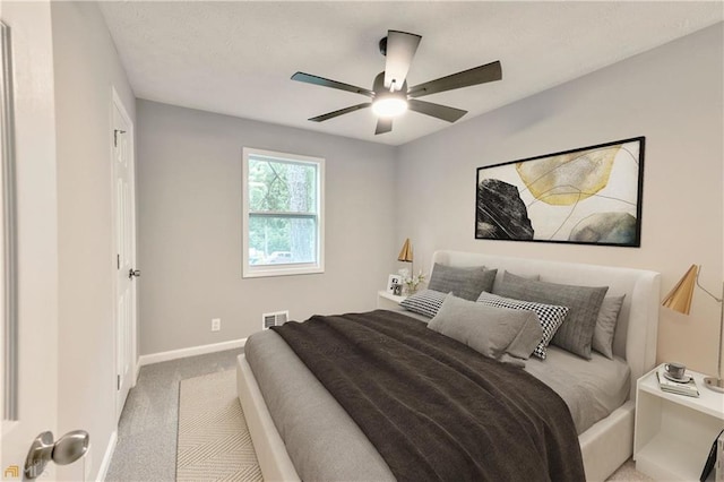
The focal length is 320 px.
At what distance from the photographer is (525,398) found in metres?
1.50

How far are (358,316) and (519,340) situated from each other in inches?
48.1

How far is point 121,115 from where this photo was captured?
7.72 feet

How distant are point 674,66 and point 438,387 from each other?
2.46 metres

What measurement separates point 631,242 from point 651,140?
0.69 meters

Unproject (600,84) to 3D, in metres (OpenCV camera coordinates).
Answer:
(1.76, -1.16, 2.39)

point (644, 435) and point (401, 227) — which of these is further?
point (401, 227)

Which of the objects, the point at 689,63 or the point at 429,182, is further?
the point at 429,182

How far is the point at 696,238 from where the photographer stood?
6.47 feet

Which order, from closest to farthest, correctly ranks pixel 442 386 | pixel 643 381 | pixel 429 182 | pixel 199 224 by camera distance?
1. pixel 442 386
2. pixel 643 381
3. pixel 199 224
4. pixel 429 182

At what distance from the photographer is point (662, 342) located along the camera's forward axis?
2.10m

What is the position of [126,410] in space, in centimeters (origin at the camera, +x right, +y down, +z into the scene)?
(-174, 125, 240)

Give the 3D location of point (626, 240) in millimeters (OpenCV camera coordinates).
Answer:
(1858, -4, 2283)

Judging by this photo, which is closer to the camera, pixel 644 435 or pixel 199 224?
pixel 644 435

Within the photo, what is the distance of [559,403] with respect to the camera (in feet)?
5.05

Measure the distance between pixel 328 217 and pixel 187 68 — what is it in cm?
214

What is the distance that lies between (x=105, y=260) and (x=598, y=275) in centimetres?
318

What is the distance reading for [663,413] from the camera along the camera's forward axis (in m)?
2.06

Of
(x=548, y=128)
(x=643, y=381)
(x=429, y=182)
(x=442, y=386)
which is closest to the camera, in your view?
(x=442, y=386)

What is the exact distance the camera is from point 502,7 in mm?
1741

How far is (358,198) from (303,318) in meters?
1.69

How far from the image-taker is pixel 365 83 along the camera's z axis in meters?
2.60

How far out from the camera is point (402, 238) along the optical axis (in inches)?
178
